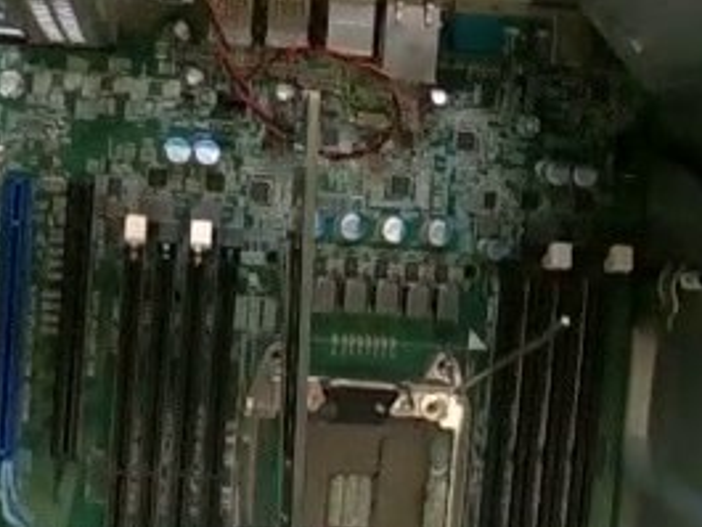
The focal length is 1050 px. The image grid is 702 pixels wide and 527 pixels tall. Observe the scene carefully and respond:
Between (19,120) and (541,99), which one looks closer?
(19,120)

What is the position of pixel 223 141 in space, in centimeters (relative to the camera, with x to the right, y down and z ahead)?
(-4.2, -4.0, 33.9)

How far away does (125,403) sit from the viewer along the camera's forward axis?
0.335 metres

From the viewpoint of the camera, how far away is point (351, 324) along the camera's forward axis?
13.81 inches

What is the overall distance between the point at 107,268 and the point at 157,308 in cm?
2.1

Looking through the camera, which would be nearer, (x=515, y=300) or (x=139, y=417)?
(x=139, y=417)

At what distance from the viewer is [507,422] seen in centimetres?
36.3

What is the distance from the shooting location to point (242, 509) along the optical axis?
1.129 ft

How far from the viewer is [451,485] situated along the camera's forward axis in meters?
0.361

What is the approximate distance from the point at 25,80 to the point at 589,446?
0.225 metres

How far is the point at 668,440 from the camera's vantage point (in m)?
0.354

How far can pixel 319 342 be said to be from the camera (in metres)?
0.349

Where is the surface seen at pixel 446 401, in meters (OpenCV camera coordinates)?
(0.031, 0.046, 0.358)

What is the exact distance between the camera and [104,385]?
0.336 meters

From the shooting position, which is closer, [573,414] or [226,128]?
[226,128]

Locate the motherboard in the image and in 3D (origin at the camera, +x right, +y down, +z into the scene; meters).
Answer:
(226, 146), at (-0.041, -0.038, 0.339)

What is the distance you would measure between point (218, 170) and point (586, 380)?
0.143 m

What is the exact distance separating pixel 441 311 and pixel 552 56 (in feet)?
0.303
